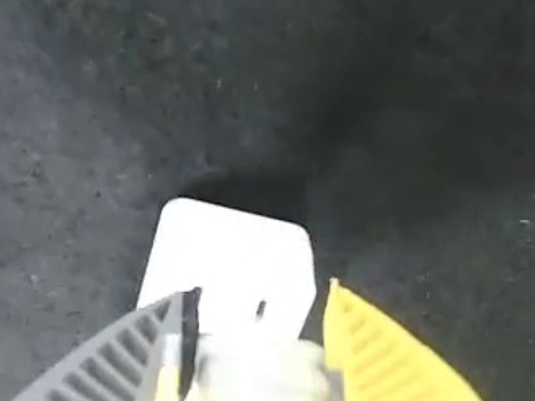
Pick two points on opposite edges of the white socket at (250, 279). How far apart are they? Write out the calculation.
True span ≈ 3.2 cm
Edges: (150, 254), (315, 295)
Span in the image = √((315 − 150)² + (295 − 254)²) = 170 px
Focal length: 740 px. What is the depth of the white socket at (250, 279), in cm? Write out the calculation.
Depth = focal length × true span ÷ span in the image = 740 × 3.2 ÷ 170 = 13.9 cm
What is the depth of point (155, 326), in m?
0.11
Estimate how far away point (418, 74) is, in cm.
13.2
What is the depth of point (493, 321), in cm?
15.7
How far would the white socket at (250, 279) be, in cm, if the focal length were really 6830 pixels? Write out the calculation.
Depth = focal length × true span ÷ span in the image = 6830 × 3.2 ÷ 170 = 128.6 cm
